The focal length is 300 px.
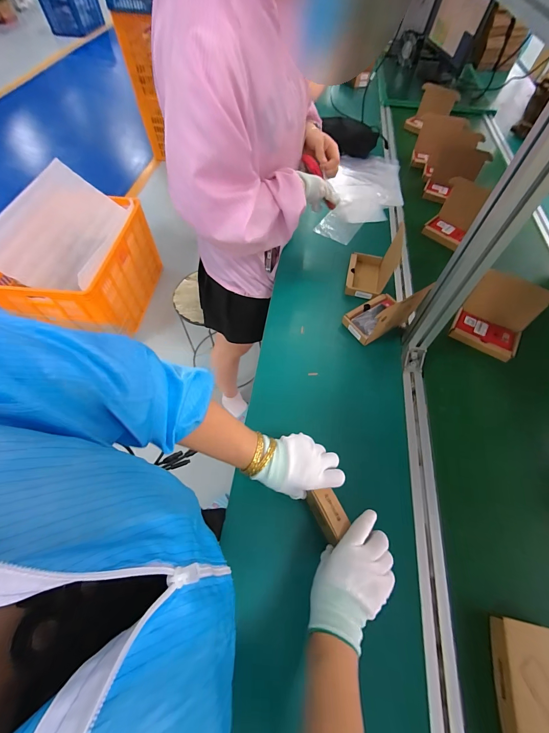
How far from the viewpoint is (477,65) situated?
1.870 meters

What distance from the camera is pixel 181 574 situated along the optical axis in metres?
0.174

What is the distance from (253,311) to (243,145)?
1.557 ft

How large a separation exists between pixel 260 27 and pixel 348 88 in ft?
4.931

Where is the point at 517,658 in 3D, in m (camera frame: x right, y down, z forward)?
(0.322, 0.386, 0.393)

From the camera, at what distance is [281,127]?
0.570m

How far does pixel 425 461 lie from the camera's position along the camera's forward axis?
21.94 inches

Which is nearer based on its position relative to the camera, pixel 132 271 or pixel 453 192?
pixel 453 192

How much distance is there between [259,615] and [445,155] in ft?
4.611

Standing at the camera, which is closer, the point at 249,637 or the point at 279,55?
the point at 249,637

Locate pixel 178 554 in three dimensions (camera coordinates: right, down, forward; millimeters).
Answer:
(-59, 116, 188)

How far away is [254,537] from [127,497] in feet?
1.158

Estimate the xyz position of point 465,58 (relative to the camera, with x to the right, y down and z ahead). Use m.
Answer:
(0.981, -1.577, 1.516)

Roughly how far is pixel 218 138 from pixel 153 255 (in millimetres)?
1557

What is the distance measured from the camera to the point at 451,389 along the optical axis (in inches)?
28.33

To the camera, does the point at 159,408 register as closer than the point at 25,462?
No

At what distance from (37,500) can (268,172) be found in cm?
65.3

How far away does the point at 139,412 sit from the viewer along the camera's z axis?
291mm

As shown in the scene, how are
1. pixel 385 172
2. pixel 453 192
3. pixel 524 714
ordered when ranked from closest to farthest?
1. pixel 524 714
2. pixel 453 192
3. pixel 385 172

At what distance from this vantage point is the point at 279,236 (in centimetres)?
66.7

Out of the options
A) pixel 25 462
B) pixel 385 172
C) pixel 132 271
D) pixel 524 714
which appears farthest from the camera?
pixel 132 271

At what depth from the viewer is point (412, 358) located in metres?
0.648

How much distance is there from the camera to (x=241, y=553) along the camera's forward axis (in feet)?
1.548
